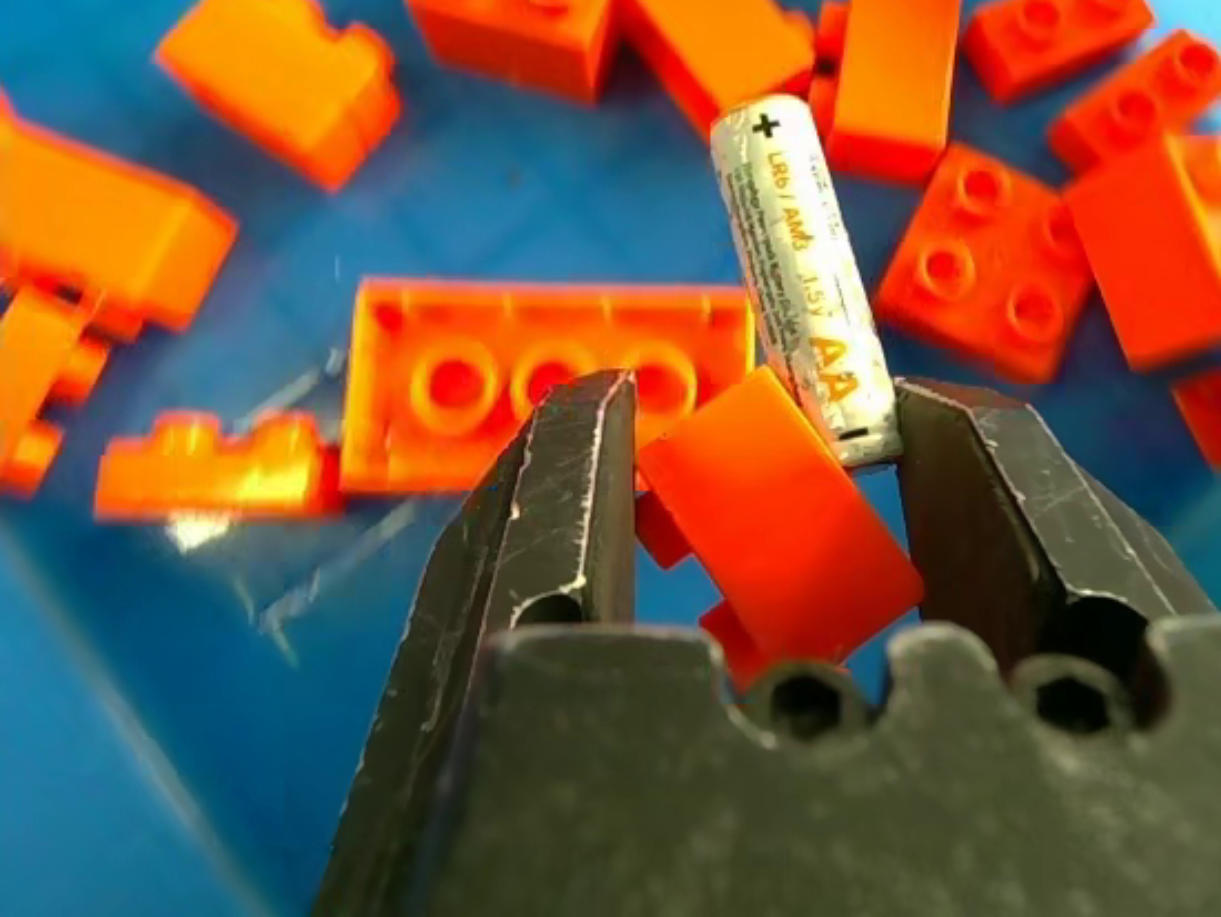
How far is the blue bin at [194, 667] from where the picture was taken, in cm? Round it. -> 12 centimetres
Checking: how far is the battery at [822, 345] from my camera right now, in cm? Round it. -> 11 centimetres
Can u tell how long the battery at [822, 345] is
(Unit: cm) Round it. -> 5 centimetres
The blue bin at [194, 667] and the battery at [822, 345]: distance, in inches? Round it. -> 4 inches
